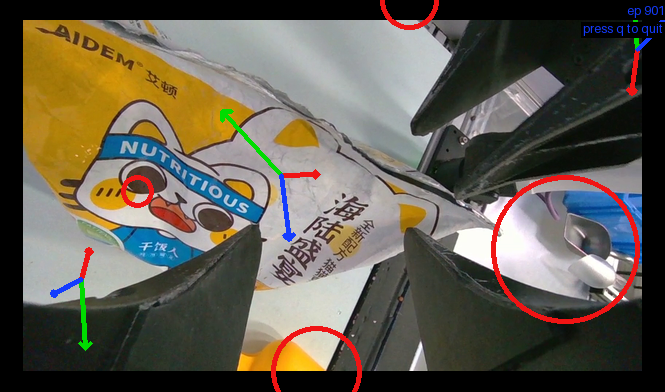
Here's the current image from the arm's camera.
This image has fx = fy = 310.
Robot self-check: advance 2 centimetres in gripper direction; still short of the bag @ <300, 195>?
Yep.
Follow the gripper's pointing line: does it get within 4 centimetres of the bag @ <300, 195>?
Yep.
